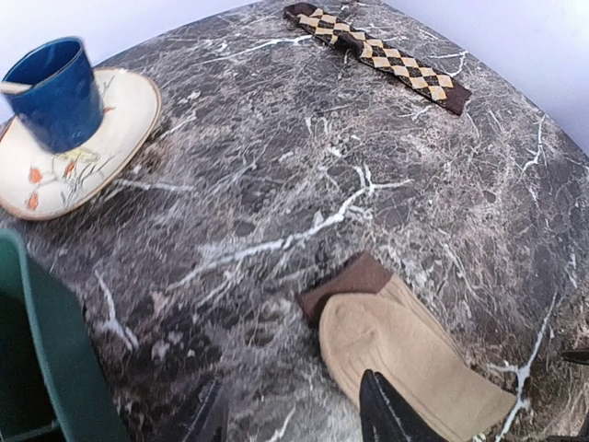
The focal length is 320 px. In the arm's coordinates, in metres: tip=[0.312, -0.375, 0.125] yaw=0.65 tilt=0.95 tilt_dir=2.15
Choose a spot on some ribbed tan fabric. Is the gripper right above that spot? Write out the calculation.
Ribbed tan fabric: at (387, 333)
Spot straight below the gripper: (275, 388)
Error right in the image ≈ 0.076 m
Error up in the image ≈ 0.034 m
Image right, in the arm's axes = (cos(yaw), sin(yaw)) = (cos(0.65), sin(0.65)) = (0.796, 0.605)
Image up, in the arm's axes = (-sin(yaw), cos(yaw)) = (-0.605, 0.796)
Move = error right * image right + error up * image up = 0.076 * (0.796, 0.605) + 0.034 * (-0.605, 0.796) = (0.040, 0.073) m
New position = tip + move = (0.312, -0.375) + (0.040, 0.073) = (0.352, -0.302) m
Length of the move = sqrt(0.040^2 + 0.073^2) = 0.083 m
Lined up (within 0.02 m)? 0.083 >= 0.02, so no
